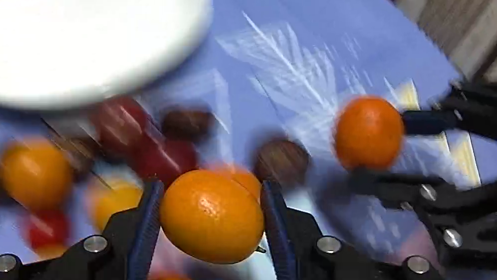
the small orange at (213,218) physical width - 1.4 inches
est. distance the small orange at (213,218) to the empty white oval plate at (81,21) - 9.9 inches
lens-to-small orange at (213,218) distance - 3.6 inches
